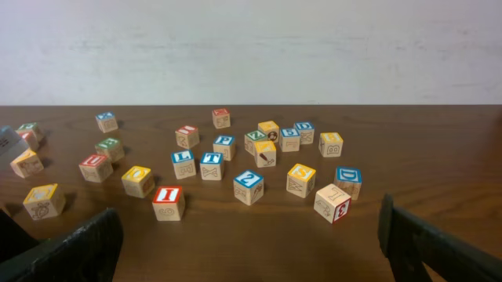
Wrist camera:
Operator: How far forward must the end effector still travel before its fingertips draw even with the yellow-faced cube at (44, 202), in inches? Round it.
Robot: The fingertips would draw even with the yellow-faced cube at (44, 202) after a forward move of 7 inches.
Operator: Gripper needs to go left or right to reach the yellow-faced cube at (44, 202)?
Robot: With respect to the fingers, the yellow-faced cube at (44, 202) is located on the left.
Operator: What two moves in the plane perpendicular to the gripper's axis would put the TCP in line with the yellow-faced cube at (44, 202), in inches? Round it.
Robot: To line the gripper up with the yellow-faced cube at (44, 202) in its own frame, it should move 10 inches to the left and 5 inches down.
